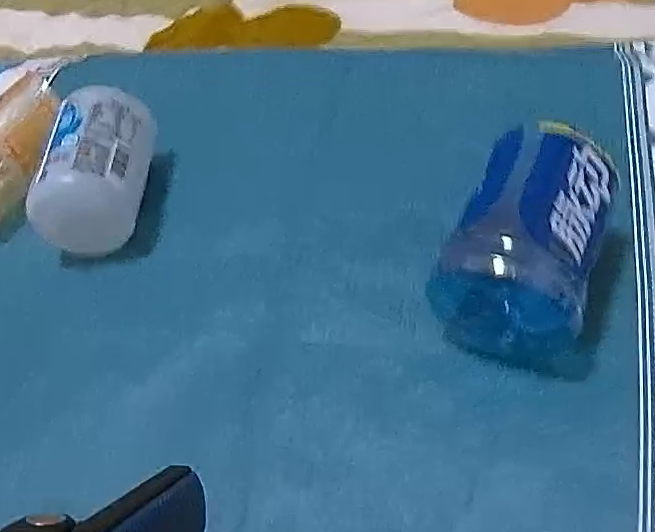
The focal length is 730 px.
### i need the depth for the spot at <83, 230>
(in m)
0.379 meters

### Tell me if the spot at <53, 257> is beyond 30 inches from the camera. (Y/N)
N

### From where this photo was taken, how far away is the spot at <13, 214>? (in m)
0.436 meters

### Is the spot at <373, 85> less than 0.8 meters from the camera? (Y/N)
Y

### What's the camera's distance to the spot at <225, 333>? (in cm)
35.5 centimeters

